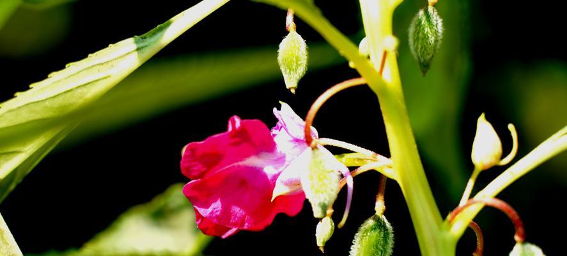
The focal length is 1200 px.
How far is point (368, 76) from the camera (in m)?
0.276
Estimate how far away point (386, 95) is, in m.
0.284
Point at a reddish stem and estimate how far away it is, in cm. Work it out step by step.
Pixel: (499, 207)
Edge pixels: (459, 206), (523, 223)
Apparent span = sqrt((523 - 459)**2 + (223 - 206)**2) = 66 px
Physical span ~ 1.6 cm
Distance from the camera = focal length * physical span / apparent span = 1200 * 1.6 / 66 = 29.1 cm
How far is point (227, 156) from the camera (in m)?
0.310
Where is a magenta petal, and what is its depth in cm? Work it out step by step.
Pixel: (240, 198)
Edge pixels: (183, 191), (302, 205)
Apparent span = sqrt((302 - 183)**2 + (205 - 191)**2) = 120 px
Physical span ~ 3.1 cm
Distance from the camera = focal length * physical span / apparent span = 1200 * 3.1 / 120 = 31.0 cm
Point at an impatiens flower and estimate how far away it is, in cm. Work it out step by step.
Pixel: (246, 173)
Edge pixels: (195, 214), (314, 130)
Apparent span = sqrt((314 - 195)**2 + (214 - 130)**2) = 146 px
Physical span ~ 3.8 cm
Distance from the camera = focal length * physical span / apparent span = 1200 * 3.8 / 146 = 31.2 cm
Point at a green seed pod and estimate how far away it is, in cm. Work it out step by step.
Pixel: (321, 182)
Edge pixels: (319, 218), (323, 150)
Apparent span = sqrt((323 - 319)**2 + (218 - 150)**2) = 68 px
Physical span ~ 1.6 cm
Distance from the camera = focal length * physical span / apparent span = 1200 * 1.6 / 68 = 28.2 cm
